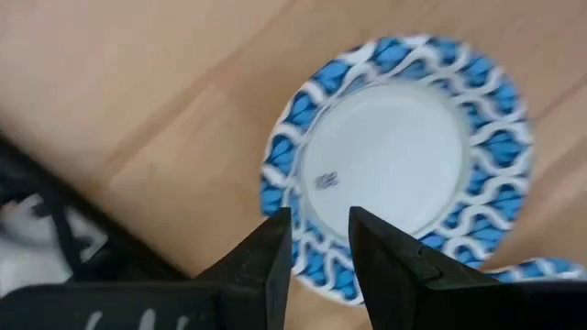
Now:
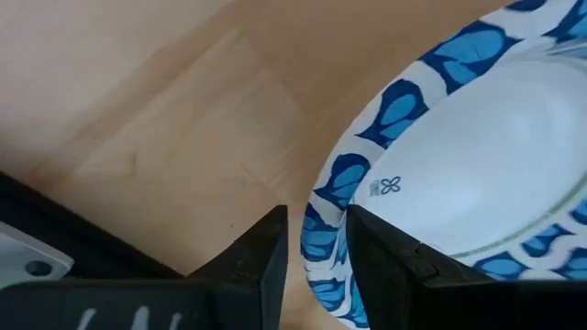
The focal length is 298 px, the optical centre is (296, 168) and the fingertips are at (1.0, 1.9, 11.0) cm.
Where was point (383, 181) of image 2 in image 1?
[325, 176]
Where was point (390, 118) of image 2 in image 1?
[297, 110]
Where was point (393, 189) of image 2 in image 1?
[334, 182]
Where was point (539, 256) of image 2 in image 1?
[453, 228]
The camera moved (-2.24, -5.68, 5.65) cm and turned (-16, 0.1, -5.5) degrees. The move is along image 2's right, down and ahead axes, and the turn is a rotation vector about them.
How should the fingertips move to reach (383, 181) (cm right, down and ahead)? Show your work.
Match in image 1: (325, 176)
Lens distortion: small
Corrected for the turn = (325, 176) rotated by (16, -0.1, 5.5) degrees = (329, 94)
Disparity in y = 94 - 181 = -87 px
Pixels from centre = 94 - 168 = -74 px
Depth = (focal length * move down - pixels from centre * move ahead) / disparity = (298 * (-5.68) - (-74) * 5.65) / (-87) = (-1692.64 - (-418.1)) / (-87) = -1274.54 / (-87) = 14.6 cm
Right of the camera = (x - centre x) * depth / focal length = (383 - 296) * 14.6 / 298 = 4.3 cm
Down from the camera = (y - centre y) * depth / focal length = (181 - 168) * 14.6 / 298 = 0.6 cm
From the fingertips = (right, down, depth) - fingertips = (4.3, 0.6, 14.6) - (1.0, 1.9, 11.0) = (3.3, -1.3, 3.6) cm
Would closing now pinch that exact spot? no
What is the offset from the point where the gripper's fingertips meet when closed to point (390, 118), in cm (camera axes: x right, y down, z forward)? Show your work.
Match in image 1: (297, 110)
Lens distortion: small
Corrected for the turn = (297, 110) rotated by (16, -0.1, 5.5) degrees = (307, 17)
Disparity in y = 17 - 118 = -101 px
Pixels from centre = 17 - 168 = -151 px
Depth = (focal length * move down - pixels from centre * move ahead) / disparity = (298 * (-5.68) - (-151) * 5.65) / (-101) = (-1692.64 - (-853.15)) / (-101) = -839.49 / (-101) = 8.3 cm
Right of the camera = (x - centre x) * depth / focal length = (390 - 296) * 8.3 / 298 = 2.6 cm
Down from the camera = (y - centre y) * depth / focal length = (118 - 168) * 8.3 / 298 = -1.4 cm
From the fingertips = (right, down, depth) - fingertips = (2.6, -1.4, 8.3) - (1.0, 1.9, 11.0) = (1.6, -3.3, -2.7) cm
Would closing now pinch that exact spot? no
